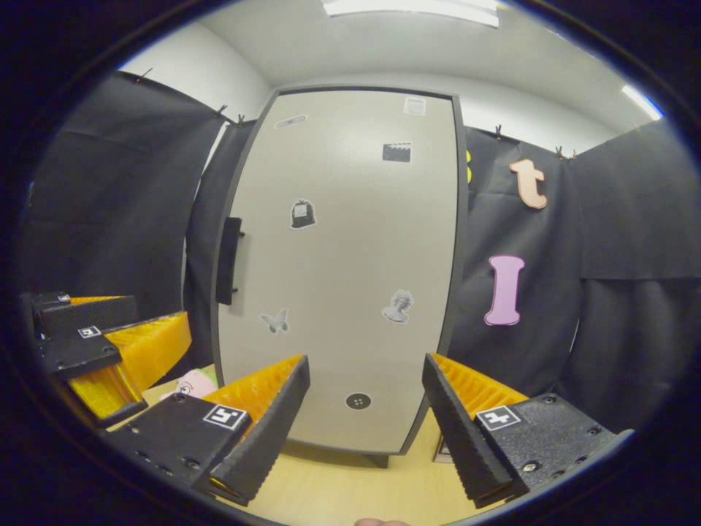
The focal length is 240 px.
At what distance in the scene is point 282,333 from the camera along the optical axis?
323mm

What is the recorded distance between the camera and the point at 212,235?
2.809 feet

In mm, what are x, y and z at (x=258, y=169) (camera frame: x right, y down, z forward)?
(-159, -179, 346)

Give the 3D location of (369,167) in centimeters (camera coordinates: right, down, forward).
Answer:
(2.6, -16.2, 32.3)

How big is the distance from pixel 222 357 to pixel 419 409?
0.342 meters

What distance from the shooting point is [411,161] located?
31.4 centimetres

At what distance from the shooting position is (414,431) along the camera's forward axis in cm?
27.4

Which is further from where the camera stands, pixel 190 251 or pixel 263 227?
pixel 190 251

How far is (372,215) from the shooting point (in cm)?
31.7

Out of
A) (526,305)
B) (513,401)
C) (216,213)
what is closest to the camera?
(513,401)

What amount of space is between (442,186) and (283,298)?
295 millimetres

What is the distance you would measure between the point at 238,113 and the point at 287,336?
1.342 meters

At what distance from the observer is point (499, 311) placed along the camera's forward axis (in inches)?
26.71

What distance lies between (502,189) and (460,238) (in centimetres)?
68.9

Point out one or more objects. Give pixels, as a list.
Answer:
- pink coaster (195,380)

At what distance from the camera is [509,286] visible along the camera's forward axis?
68.2cm

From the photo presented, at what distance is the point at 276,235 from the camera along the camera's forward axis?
33.4cm

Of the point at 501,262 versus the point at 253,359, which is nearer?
the point at 253,359
